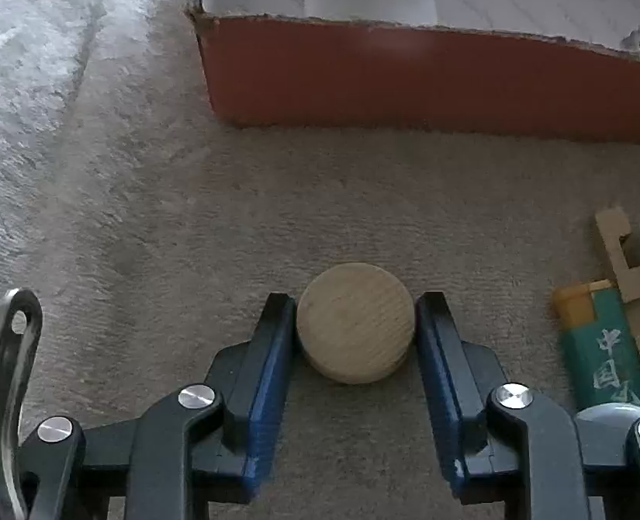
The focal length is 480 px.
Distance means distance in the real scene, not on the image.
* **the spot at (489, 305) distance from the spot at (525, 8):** 14.8 centimetres.
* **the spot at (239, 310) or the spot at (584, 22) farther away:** The spot at (584, 22).
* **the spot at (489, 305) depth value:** 13.7 centimetres.
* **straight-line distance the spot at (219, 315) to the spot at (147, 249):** 3.0 centimetres.
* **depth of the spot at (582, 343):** 12.3 centimetres.
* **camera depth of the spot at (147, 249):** 13.8 centimetres.
